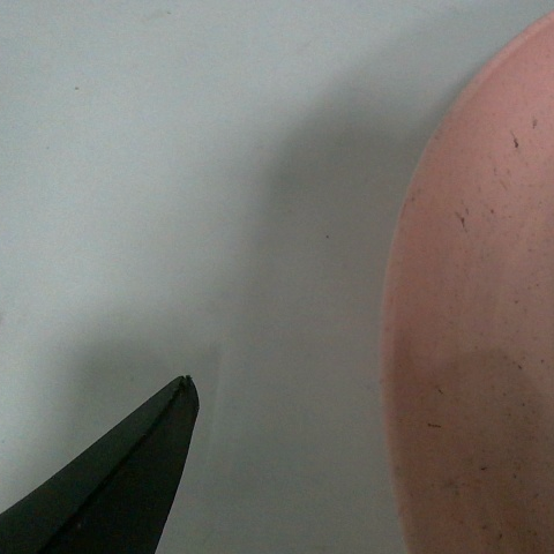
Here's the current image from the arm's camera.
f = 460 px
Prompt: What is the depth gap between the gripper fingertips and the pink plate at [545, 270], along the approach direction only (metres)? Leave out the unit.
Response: 0.031

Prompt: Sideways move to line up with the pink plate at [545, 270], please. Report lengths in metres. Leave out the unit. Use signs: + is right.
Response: 0.048

